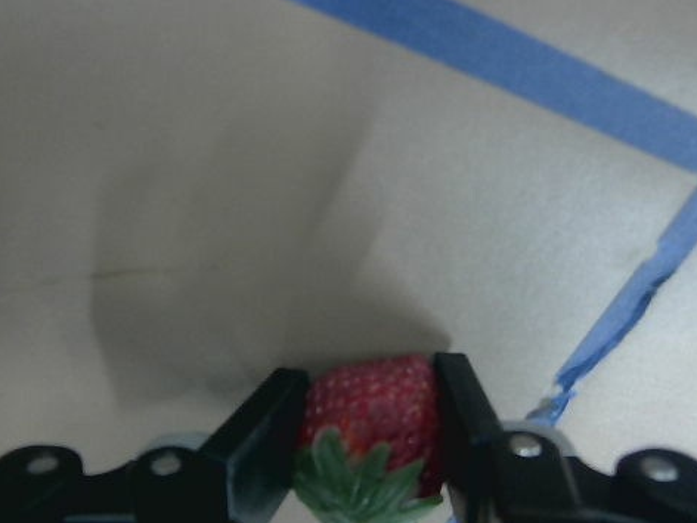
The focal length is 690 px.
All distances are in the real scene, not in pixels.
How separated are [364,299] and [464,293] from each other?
22 mm

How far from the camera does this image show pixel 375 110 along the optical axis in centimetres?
12.0

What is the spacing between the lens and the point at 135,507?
9.9 cm

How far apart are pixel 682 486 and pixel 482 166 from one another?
6.2 cm

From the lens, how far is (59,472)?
103 mm

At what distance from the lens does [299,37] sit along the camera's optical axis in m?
0.11

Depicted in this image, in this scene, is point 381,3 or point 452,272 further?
point 452,272

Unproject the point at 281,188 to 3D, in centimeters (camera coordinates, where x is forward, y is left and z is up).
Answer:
(12.4, 1.2, 1.3)

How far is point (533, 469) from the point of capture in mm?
109

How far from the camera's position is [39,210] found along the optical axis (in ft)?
0.38

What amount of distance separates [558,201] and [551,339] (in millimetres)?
36

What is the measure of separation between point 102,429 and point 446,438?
0.234ft

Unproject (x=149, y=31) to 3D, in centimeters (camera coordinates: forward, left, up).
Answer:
(10.4, 3.1, 3.5)

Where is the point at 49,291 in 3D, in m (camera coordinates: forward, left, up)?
(0.125, 0.055, -0.006)

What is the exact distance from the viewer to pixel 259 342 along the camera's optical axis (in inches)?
5.58

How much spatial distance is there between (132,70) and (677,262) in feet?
0.40

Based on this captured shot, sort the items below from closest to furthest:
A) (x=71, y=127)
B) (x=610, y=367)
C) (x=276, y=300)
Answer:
(x=71, y=127) → (x=276, y=300) → (x=610, y=367)

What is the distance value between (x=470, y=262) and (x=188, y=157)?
0.06 metres

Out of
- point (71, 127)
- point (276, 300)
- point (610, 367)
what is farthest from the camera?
point (610, 367)

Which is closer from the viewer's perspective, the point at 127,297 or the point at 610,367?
the point at 127,297

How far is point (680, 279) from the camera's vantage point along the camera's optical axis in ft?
0.52

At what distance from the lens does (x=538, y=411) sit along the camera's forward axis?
0.17 metres
